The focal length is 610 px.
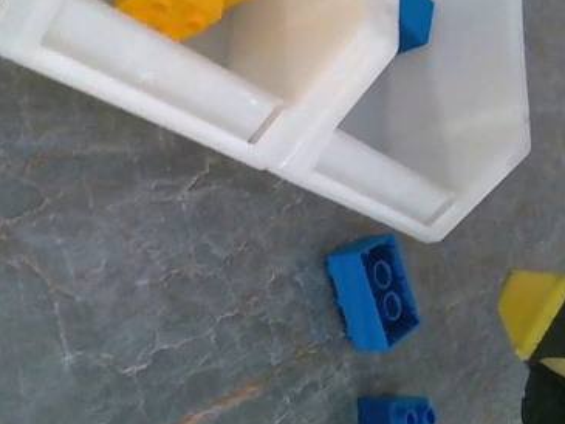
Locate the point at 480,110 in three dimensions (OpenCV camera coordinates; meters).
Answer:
(0.100, -0.052, 0.318)

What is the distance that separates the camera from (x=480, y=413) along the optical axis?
386mm

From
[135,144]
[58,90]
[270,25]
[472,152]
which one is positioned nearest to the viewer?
[58,90]

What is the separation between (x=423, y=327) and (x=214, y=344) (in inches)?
5.99

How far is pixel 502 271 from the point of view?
435 mm

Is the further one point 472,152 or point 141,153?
point 472,152

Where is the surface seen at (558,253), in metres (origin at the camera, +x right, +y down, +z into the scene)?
(0.215, 0.031, 0.507)

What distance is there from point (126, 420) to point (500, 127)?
0.716 ft

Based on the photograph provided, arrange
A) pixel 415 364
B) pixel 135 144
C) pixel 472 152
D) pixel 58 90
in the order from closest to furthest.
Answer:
pixel 58 90, pixel 135 144, pixel 472 152, pixel 415 364

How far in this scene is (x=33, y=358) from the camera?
0.636 ft

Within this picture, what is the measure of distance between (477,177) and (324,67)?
0.120 metres

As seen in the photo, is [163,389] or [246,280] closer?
[163,389]

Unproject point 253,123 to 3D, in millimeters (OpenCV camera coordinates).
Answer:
(-11, -33, 226)

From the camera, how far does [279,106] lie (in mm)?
229

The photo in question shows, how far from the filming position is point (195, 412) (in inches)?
9.37

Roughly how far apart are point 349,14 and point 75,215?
0.407 feet

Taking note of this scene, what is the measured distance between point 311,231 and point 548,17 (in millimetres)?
416

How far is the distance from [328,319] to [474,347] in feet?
0.444

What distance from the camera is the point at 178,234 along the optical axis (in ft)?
0.798

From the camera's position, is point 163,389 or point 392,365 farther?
point 392,365

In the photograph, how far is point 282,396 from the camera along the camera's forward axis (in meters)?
0.271

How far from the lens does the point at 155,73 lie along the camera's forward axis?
0.196 meters

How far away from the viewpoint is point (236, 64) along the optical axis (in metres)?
0.267
